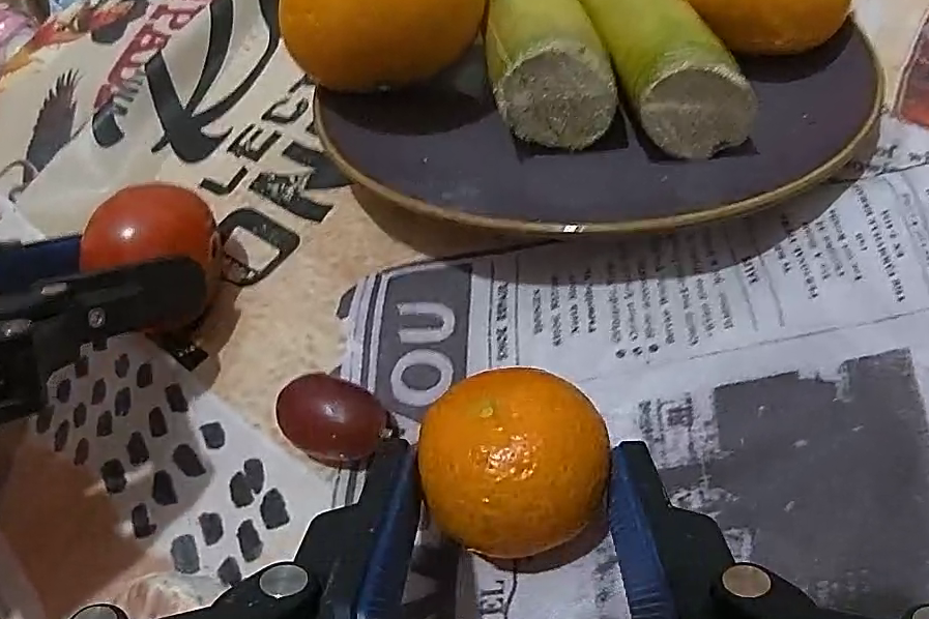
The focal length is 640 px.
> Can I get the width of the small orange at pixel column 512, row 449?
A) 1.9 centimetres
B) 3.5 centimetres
B
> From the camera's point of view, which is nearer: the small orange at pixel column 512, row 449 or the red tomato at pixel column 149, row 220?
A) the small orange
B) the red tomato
A
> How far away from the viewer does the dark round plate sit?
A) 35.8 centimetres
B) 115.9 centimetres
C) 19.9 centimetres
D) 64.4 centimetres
C
